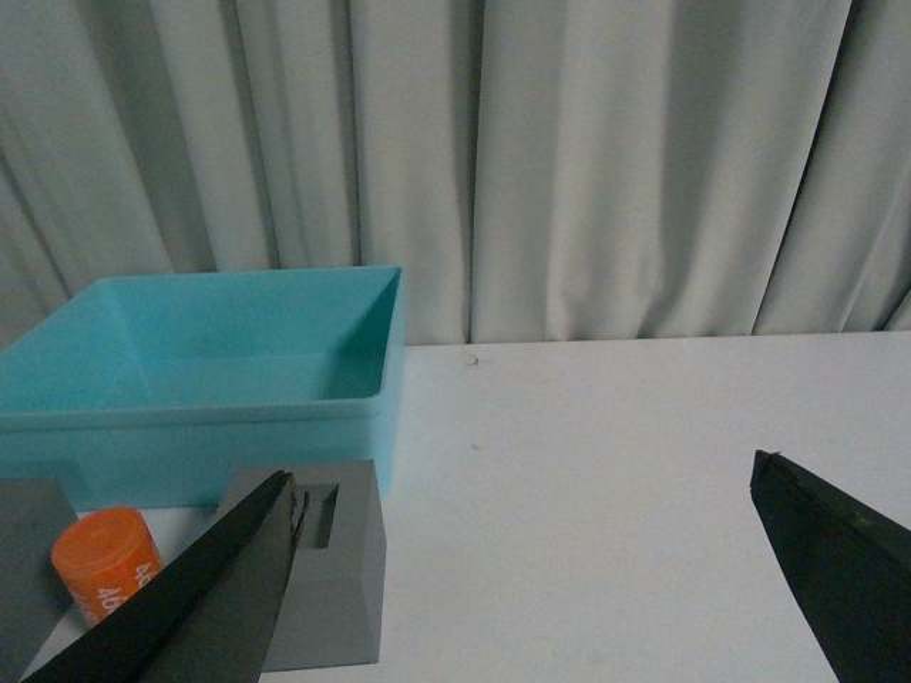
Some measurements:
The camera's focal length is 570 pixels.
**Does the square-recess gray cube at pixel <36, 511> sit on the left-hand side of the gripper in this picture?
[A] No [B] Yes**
B

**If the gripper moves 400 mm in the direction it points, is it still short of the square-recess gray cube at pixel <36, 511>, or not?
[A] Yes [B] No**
B

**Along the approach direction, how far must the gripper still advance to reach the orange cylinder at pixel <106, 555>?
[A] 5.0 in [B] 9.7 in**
A

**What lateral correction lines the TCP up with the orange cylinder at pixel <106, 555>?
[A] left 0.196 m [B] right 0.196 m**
A

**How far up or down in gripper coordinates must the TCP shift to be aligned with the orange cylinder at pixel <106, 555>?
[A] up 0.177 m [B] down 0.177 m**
B

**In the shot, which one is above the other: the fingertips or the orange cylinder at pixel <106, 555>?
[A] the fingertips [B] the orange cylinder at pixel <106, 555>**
A

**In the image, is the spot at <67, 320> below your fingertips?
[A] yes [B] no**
B

